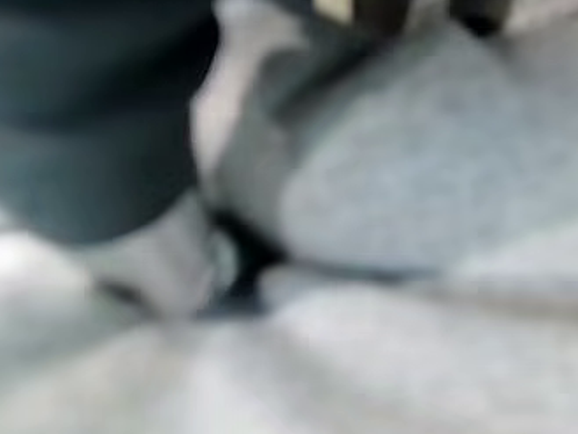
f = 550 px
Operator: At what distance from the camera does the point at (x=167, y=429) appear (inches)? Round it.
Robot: Looks like 4 inches.
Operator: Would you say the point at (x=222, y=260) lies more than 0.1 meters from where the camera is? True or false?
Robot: True
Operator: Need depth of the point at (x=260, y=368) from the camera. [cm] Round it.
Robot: Somewhere near 10 centimeters.
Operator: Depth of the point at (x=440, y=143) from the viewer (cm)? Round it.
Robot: The camera is 11 centimeters from the point at (x=440, y=143).
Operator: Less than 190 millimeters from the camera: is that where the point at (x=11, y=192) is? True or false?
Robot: True
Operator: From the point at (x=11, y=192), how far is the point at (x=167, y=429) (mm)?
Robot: It's about 46 millimeters.
